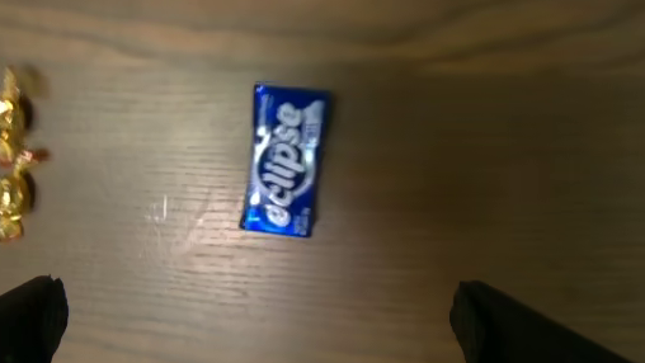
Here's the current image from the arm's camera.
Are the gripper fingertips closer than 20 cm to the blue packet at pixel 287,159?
yes
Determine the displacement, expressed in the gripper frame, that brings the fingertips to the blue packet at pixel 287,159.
1.0 cm right; 2.8 cm down; 10.9 cm forward
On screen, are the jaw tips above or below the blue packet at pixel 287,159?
below
